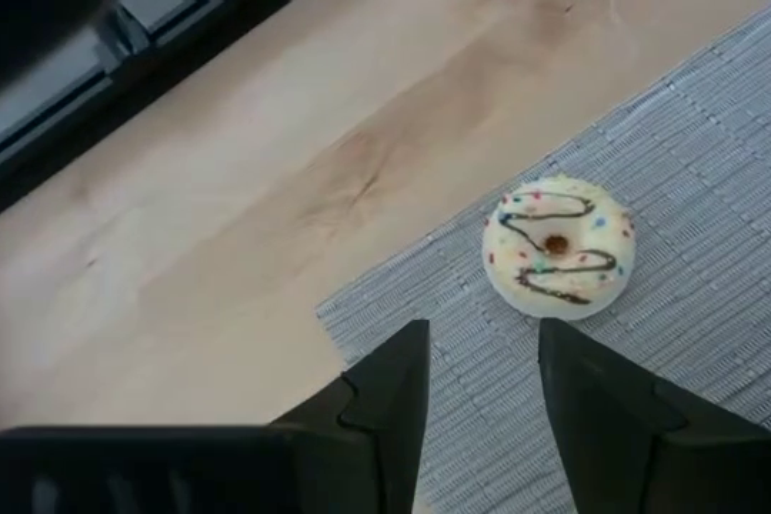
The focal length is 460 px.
Query: Please find the distance between the small white donut and the gripper's fingertips. Round it. Say it as you would aloud.
Result: Six centimetres.
